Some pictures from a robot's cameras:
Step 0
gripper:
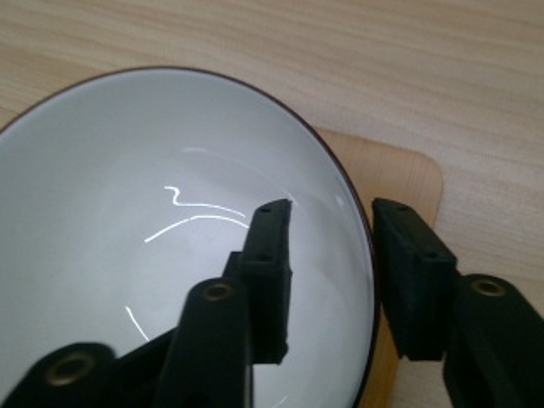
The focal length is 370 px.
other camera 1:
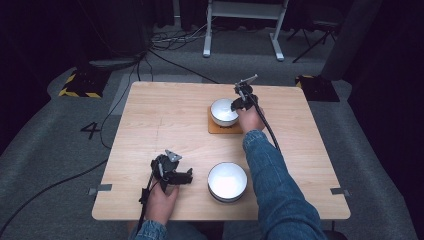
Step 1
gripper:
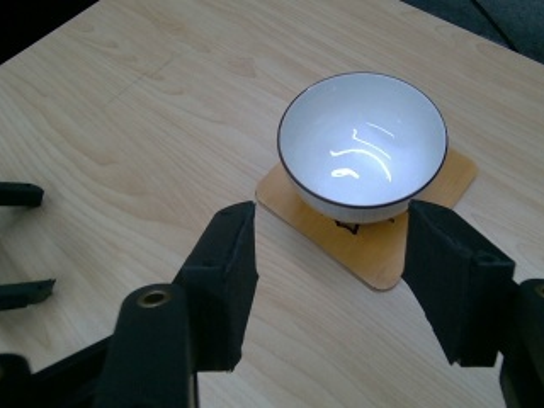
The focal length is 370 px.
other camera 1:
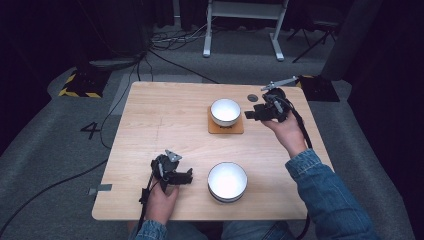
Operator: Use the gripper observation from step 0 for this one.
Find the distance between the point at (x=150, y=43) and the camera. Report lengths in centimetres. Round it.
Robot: Close to 19 cm.
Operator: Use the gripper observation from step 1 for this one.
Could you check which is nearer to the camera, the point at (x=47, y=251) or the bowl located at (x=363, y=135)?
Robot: The bowl located at (x=363, y=135) is the nearer one.
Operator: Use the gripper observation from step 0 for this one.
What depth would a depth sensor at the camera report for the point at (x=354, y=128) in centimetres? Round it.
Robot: Somewhere near 16 cm.
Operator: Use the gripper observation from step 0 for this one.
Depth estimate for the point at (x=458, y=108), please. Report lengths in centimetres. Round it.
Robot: 16 cm or so.
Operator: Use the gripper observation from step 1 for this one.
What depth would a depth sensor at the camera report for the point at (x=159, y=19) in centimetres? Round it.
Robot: Estimated at 45 cm.
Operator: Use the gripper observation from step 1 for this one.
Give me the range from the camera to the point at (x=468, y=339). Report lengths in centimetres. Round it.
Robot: The depth is 7 cm.
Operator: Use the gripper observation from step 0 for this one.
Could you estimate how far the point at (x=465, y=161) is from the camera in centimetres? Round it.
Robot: Around 15 cm.
